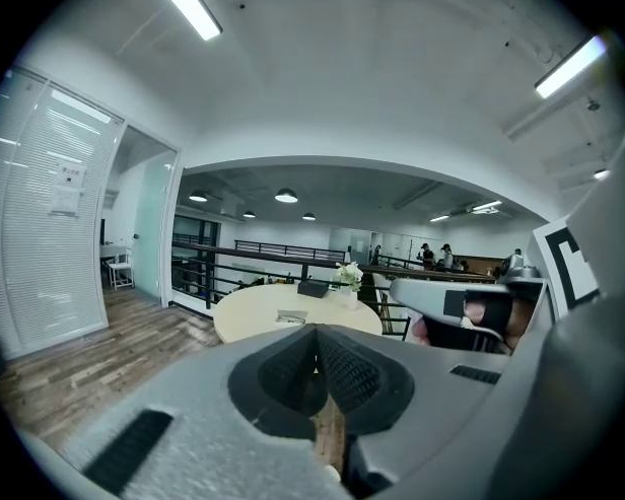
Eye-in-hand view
* **the spot at pixel 300,183 z distance from camera:** 17.2 feet.
* **sensor-to-spot at pixel 335,223 distance:** 21.8 feet.
* **the spot at pixel 410,120 depth estimate:** 4.4 feet.
